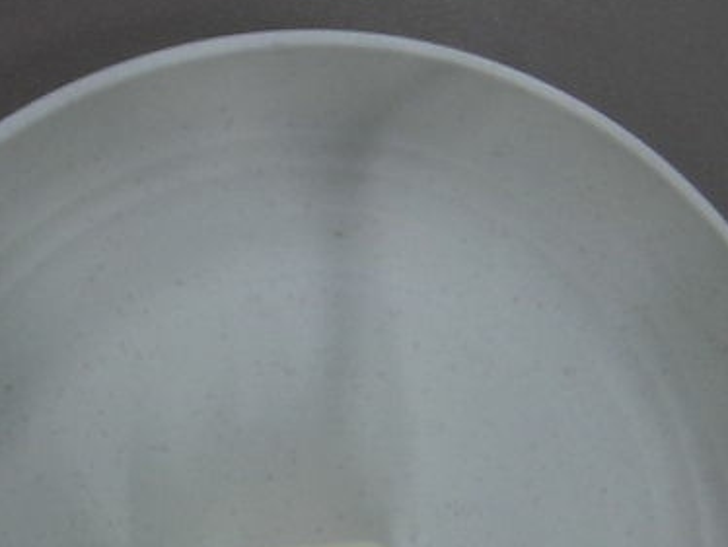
**I'm trying to figure out if the surface at column 481, row 209 or the surface at column 619, row 16 is closer to the camera. Which?**
the surface at column 481, row 209

**distance camera the surface at column 520, row 277**
approximately 18.4 cm

**please estimate depth for the surface at column 224, row 205**
approximately 16.7 cm

**please estimate depth for the surface at column 289, row 146**
approximately 16.8 cm

**How far is it from the surface at column 296, row 516 over to the surface at column 520, row 277?**
approximately 6.4 cm

**Along the viewing direction, how far away is the surface at column 296, row 516?**
approximately 16.8 cm

**Find the distance between the surface at column 481, row 209 and the surface at column 619, row 16.**
approximately 6.2 cm

